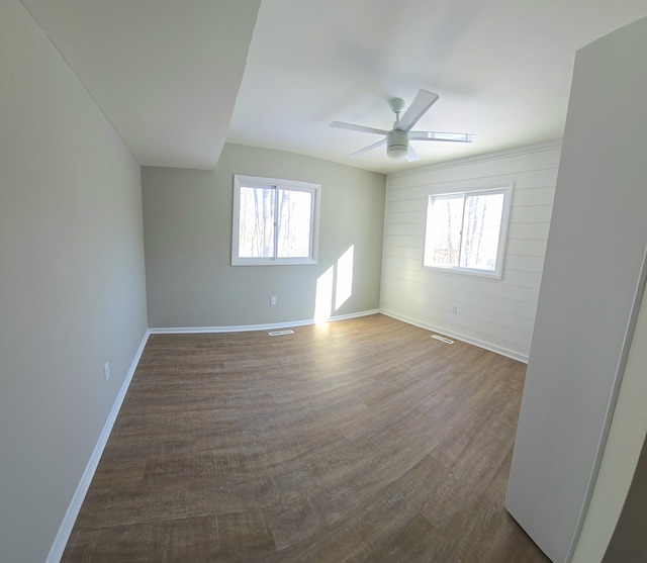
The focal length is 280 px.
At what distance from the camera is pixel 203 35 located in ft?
4.06

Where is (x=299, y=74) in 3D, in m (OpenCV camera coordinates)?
(-0.18, -1.57, 2.13)

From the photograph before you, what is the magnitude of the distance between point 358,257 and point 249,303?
216 cm

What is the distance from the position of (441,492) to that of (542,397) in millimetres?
815

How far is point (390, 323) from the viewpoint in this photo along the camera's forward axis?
16.2 ft

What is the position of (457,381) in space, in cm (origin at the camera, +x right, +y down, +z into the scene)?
(143, 107, 299)

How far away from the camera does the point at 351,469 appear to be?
1770 millimetres

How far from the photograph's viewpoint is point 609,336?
1.09 m

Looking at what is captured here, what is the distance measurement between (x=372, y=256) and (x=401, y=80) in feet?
11.3

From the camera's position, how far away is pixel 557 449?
4.16ft

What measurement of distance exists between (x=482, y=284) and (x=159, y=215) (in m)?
4.54

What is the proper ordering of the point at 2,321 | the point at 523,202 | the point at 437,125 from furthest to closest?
the point at 523,202 → the point at 437,125 → the point at 2,321

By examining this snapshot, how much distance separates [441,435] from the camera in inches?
84.4

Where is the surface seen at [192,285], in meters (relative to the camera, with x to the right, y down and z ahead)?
(-1.86, 0.06, 3.97)

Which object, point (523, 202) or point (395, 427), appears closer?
point (395, 427)

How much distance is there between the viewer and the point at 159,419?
2152mm

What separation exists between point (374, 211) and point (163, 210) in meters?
3.48

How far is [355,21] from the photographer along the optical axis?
1.60m

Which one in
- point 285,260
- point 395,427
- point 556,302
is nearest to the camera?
point 556,302

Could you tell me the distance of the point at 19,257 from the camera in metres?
1.01

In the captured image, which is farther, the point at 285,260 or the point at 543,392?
the point at 285,260

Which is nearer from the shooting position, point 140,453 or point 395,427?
point 140,453

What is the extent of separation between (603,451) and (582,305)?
1.80 feet
